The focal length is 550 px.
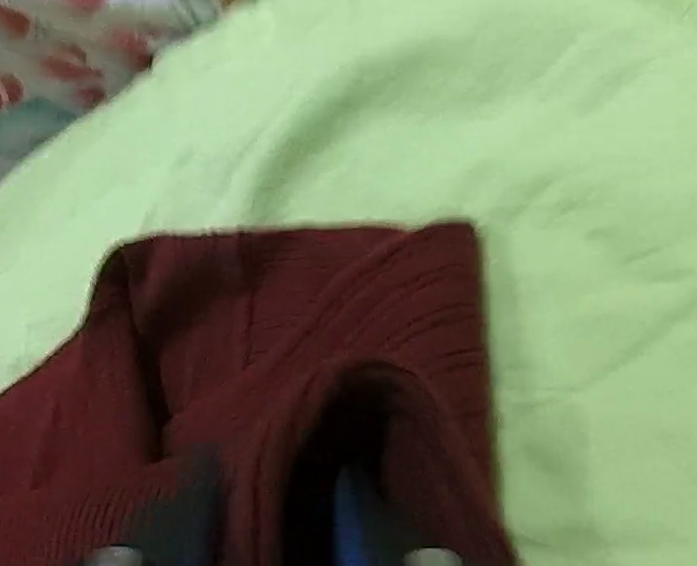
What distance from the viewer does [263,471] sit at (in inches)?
3.84

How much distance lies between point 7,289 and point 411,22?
324 millimetres

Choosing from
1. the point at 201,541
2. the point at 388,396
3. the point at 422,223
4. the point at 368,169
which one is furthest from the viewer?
the point at 368,169

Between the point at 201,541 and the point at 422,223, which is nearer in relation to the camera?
the point at 201,541

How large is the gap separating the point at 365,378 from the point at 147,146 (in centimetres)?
25.7

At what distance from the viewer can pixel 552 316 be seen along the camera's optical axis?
5.37 inches

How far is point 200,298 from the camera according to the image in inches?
8.34

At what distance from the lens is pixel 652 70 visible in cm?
14.6

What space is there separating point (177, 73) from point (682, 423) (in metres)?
0.340

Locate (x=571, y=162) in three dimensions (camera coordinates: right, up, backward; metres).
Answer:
(0.067, 0.036, -0.152)

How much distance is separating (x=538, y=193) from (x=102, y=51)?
13.50 inches

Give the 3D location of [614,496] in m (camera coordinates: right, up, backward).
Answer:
(0.061, -0.045, -0.106)

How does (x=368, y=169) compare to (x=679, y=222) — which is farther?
(x=368, y=169)

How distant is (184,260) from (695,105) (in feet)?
0.633

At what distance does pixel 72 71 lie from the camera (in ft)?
1.200

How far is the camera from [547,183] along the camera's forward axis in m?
0.154

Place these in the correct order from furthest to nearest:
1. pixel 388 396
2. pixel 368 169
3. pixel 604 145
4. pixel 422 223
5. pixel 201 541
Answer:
pixel 368 169
pixel 422 223
pixel 604 145
pixel 388 396
pixel 201 541

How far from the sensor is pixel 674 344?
11.3cm

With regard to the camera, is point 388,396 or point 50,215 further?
point 50,215

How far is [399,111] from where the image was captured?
0.654 feet

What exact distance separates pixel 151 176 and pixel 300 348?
18.1 cm

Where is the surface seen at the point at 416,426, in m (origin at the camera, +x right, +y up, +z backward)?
(0.015, -0.030, -0.114)

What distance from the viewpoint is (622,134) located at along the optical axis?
14.5cm
